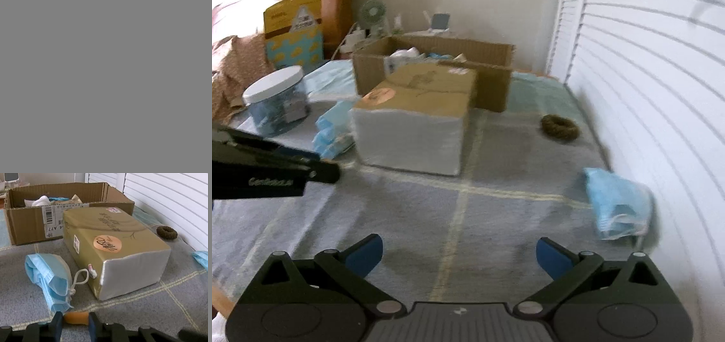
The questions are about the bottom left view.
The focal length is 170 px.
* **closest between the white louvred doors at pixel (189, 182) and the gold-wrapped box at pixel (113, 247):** The gold-wrapped box.
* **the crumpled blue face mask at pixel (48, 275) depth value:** 0.149 m.
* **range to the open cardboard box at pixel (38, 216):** 0.231 m.
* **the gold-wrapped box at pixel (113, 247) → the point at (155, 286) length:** 0.092 m.
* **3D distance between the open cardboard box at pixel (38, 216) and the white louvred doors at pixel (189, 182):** 0.324 m.
